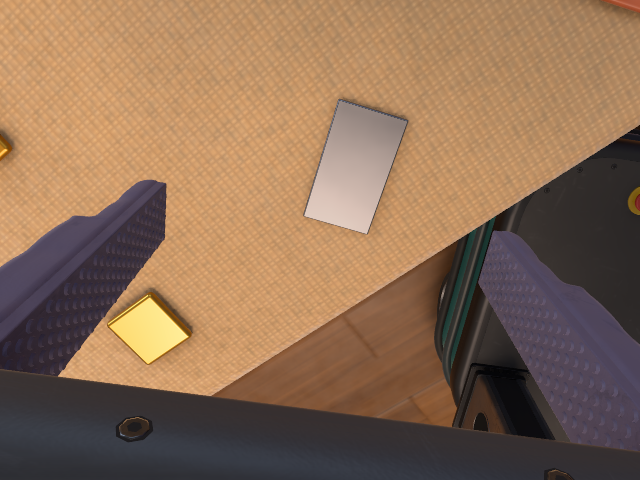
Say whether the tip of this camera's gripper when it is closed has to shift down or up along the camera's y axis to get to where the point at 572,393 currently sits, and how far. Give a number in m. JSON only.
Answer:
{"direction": "down", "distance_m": 0.042}

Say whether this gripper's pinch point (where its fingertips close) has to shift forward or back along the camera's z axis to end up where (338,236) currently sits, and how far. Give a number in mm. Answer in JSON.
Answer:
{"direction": "forward", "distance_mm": 102}

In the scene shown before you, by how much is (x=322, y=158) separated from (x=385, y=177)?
37 mm

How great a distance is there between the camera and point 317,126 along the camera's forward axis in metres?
0.286

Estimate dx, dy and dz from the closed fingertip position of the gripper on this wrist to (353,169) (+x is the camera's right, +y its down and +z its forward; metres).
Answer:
(0.016, -0.037, 0.084)

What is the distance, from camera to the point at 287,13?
0.867ft

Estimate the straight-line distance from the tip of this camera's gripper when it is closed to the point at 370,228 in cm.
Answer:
10.3

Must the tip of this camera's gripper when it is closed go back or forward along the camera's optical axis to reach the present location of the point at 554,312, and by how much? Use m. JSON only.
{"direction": "back", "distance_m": 0.060}

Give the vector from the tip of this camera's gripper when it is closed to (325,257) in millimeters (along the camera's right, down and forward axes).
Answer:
(0, 13, 107)

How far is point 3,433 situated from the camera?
0.065 m

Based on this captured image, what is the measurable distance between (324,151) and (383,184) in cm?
3.8

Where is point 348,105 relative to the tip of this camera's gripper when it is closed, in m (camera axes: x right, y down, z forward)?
(0.012, -0.070, 0.070)

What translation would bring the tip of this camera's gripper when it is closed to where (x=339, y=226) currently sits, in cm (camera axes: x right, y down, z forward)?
(0.8, -0.6, 9.7)

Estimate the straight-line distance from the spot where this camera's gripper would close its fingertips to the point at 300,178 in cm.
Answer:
9.6

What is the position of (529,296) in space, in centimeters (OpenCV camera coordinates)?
(6.7, 1.8, 16.6)

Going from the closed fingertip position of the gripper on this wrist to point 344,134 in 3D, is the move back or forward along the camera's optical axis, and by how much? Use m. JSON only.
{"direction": "forward", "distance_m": 0.076}

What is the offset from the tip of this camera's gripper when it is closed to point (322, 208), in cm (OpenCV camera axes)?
(-0.2, -1.6, 9.3)

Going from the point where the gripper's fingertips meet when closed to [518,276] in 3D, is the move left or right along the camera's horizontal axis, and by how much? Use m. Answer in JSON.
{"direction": "right", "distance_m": 0.064}

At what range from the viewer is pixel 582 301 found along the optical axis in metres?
0.153

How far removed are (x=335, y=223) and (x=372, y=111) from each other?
2.64 inches
